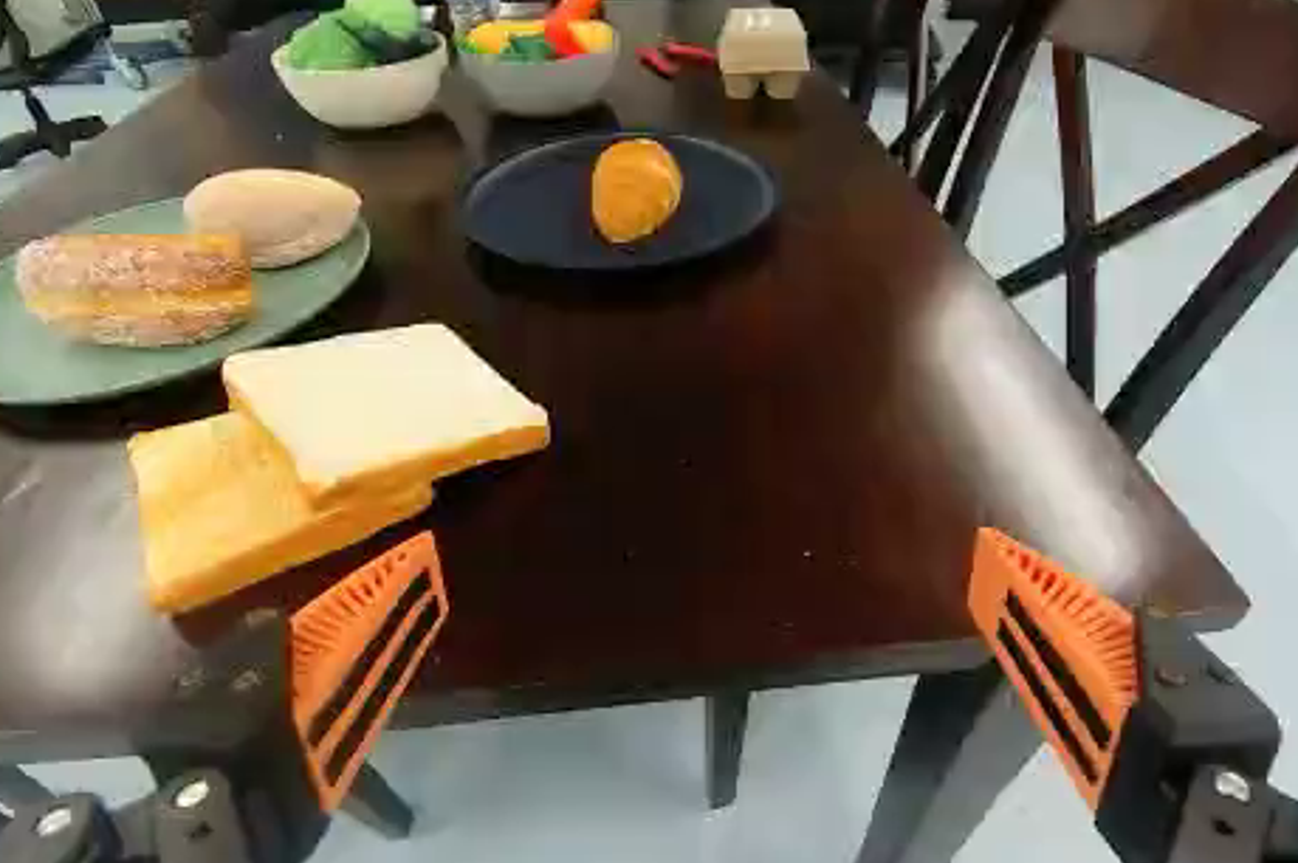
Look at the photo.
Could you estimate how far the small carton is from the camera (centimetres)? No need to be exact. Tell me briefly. That's 71 cm.
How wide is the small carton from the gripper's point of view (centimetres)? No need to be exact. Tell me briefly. Somewhere near 10 cm.
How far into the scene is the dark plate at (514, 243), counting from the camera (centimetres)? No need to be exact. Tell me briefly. Looks like 49 cm.
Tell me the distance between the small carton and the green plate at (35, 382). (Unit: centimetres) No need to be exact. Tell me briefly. Roughly 67 cm in a straight line.
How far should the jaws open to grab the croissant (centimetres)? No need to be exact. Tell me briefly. Probably around 7 cm.
